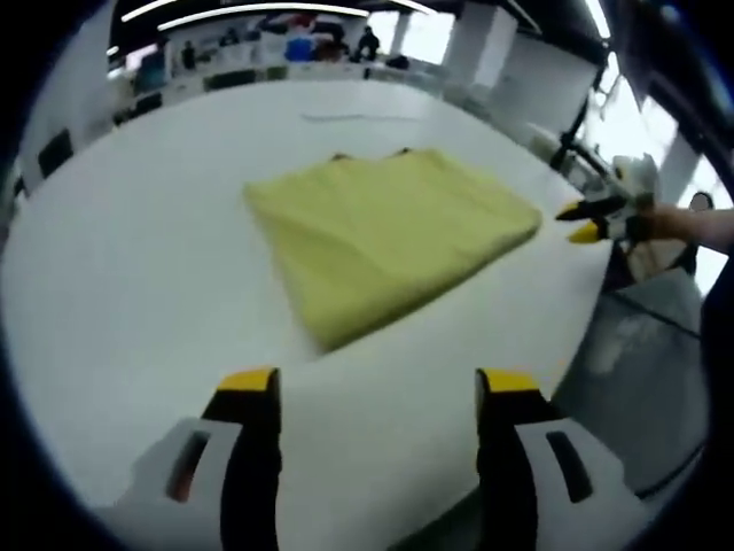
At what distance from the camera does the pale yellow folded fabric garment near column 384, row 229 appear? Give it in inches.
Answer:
Approximately 9.2 in
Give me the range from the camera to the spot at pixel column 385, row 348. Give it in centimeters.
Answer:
Approximately 16.2 cm
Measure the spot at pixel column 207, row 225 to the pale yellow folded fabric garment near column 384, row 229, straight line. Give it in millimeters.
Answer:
Approximately 181 mm
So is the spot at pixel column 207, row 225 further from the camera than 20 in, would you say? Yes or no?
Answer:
No
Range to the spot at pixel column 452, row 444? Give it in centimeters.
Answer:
Approximately 12.4 cm
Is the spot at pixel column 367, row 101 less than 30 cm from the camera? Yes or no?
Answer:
No
